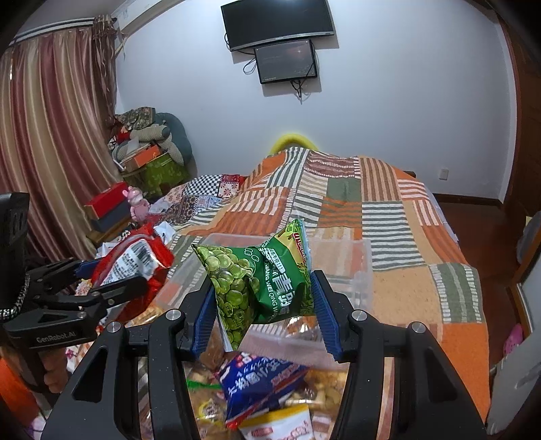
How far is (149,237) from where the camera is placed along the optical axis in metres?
0.168

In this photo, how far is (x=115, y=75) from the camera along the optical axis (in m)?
1.306

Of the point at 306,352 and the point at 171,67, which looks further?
the point at 171,67

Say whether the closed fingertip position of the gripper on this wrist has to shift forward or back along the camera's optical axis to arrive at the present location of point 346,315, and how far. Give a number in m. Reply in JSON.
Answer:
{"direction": "back", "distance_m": 0.055}

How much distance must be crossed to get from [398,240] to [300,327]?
1.047ft

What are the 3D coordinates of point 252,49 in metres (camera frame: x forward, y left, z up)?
(1.075, 0.083, 1.218)

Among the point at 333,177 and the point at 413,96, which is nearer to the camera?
the point at 333,177

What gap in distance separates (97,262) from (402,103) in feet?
5.445

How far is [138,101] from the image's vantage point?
1503mm

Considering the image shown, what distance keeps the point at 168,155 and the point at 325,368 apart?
1.753 m

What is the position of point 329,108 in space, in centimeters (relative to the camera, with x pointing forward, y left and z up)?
(122.7, -44.2, 79.9)

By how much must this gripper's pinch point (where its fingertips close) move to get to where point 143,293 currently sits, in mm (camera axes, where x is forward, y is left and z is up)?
(14, 99, -19)

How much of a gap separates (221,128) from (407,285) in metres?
1.629

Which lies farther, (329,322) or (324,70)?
(324,70)

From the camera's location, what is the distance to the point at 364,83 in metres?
1.042

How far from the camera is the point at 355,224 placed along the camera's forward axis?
0.484 meters

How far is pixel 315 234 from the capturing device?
484 millimetres

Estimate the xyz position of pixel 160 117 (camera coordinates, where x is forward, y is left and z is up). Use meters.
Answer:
(1.491, 0.908, 0.935)

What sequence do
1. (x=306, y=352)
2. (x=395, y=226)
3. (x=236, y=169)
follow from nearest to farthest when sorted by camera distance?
(x=306, y=352)
(x=395, y=226)
(x=236, y=169)

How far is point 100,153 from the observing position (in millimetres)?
1304

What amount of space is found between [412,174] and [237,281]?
98.3cm

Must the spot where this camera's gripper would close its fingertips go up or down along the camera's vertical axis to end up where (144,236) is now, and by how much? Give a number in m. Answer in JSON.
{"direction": "up", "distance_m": 0.026}

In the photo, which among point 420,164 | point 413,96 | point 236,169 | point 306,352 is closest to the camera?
point 306,352

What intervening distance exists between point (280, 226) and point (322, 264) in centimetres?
19.2

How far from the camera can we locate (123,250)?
155mm

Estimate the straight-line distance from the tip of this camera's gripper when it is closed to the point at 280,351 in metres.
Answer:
0.099

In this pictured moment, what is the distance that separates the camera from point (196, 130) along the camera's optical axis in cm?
157.7
